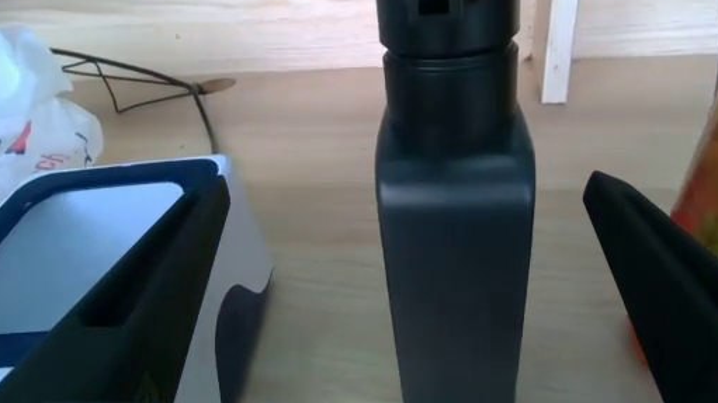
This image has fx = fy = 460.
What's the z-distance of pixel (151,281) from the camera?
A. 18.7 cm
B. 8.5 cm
B
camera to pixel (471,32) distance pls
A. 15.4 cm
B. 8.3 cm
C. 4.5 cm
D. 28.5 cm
B
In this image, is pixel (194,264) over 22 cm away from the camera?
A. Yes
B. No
B
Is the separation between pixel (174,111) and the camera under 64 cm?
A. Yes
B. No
A
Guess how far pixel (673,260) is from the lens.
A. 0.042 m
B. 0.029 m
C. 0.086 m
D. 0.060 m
C
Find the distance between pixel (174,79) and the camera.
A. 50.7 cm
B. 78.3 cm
A
